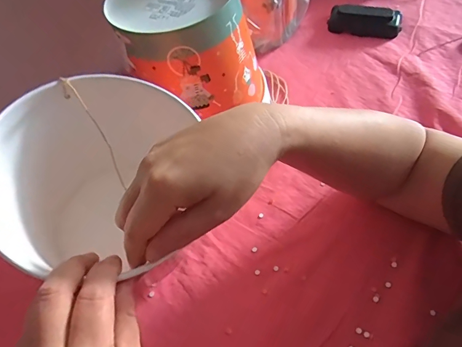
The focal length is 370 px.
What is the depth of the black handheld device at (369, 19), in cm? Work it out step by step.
Edge pixels: (328, 18), (401, 25)
Actual span ≈ 11.0 cm
Span in pixels = √((401 − 328)² + (25 − 18)²) = 73 px
Distance from the camera = focal length × actual span ÷ span in pixels = 370 × 11.0 ÷ 73 = 55.8 cm
